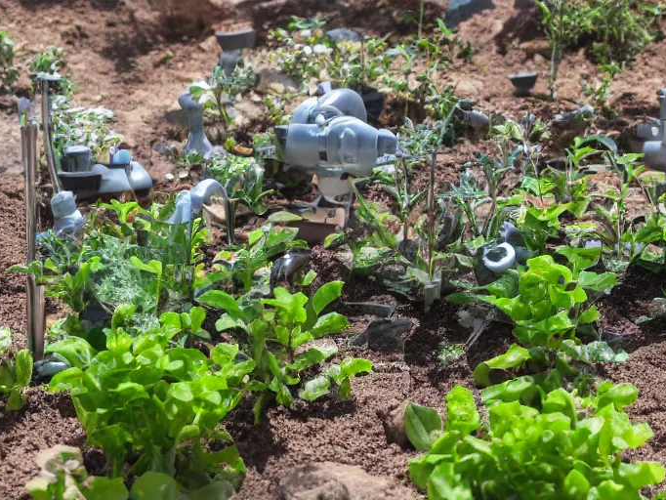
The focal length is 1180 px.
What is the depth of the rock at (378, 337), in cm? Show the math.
Opposite edges: (350, 344), (414, 321)
Actual size ~ 19.6 cm
Size in the image = sqrt((414 - 350)**2 + (344 - 321)**2) = 68 px
Distance from the camera = focal length * actual size / size in the image = 1180 * 19.6 / 68 = 340.1 cm
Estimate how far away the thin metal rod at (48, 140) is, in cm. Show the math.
Opposite edges: (46, 74), (59, 192)
Actual size ~ 34.5 cm
Size in the image = sqrt((59 - 46)**2 + (192 - 74)**2) = 119 px
Distance from the camera = focal length * actual size / size in the image = 1180 * 34.5 / 119 = 342.1 cm
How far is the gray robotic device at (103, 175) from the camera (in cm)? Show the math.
Opposite edges: (57, 177), (148, 172)
Actual size ~ 32.4 cm
Size in the image = sqrt((148 - 57)**2 + (177 - 172)**2) = 91 px
Distance from the camera = focal length * actual size / size in the image = 1180 * 32.4 / 91 = 420.1 cm
